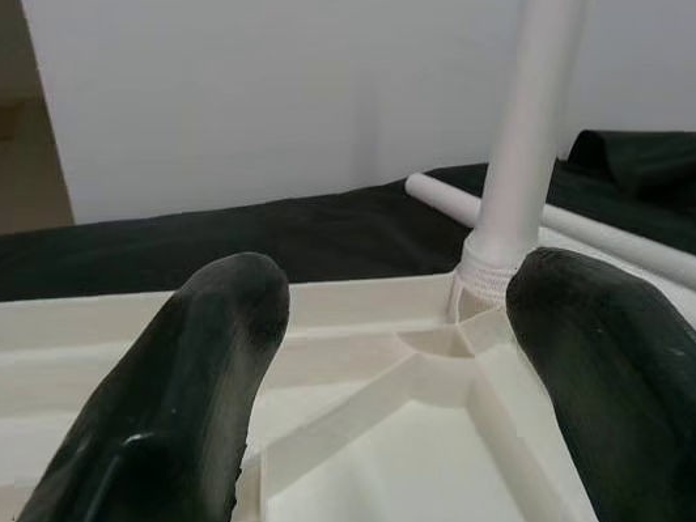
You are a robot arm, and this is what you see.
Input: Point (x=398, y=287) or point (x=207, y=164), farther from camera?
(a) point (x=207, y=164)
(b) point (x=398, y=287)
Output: (a) point (x=207, y=164)
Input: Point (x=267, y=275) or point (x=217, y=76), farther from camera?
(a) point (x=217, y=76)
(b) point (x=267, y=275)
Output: (a) point (x=217, y=76)
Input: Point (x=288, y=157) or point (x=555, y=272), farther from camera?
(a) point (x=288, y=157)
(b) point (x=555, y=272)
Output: (a) point (x=288, y=157)
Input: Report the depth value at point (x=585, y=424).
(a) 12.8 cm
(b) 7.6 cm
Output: (b) 7.6 cm
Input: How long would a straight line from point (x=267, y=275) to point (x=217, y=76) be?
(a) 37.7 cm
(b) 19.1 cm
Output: (a) 37.7 cm
